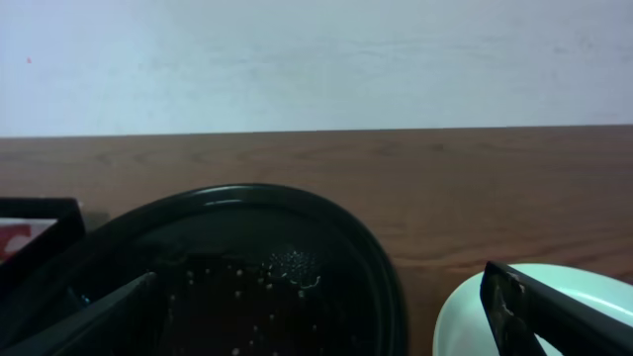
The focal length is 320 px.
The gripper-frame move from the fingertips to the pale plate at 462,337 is 0.11 metres to the right, 0.14 metres down and 0.10 metres forward.
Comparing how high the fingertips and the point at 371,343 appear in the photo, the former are higher.
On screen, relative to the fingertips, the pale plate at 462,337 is lower.
